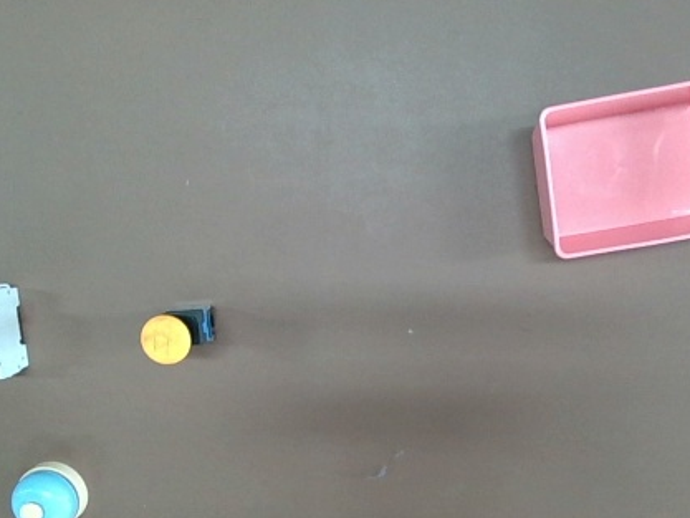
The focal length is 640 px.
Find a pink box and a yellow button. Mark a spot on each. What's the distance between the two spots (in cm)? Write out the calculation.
Pink box: at (642, 167), depth ~ 52.1 cm
Yellow button: at (164, 336), depth ~ 49.5 cm
Offset in the image plane ~ 40.6 cm
Depth offset = 52.1 - 49.5 = 2.6 cm
Straight-line distance = sqrt(offset in the image plane**2 + depth offset**2) = sqrt(40.6**2 + 2.6**2) = 40.7 cm
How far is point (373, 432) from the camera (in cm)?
58.5
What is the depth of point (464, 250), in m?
0.546
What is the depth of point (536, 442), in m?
0.578
